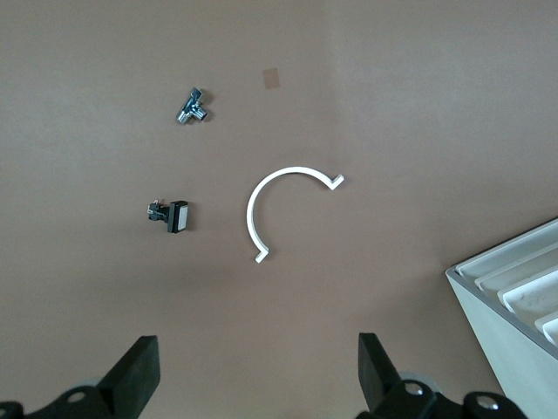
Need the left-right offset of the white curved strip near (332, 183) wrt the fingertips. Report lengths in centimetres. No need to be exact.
right by 9 cm
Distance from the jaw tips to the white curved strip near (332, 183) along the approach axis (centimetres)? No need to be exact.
approximately 38 cm
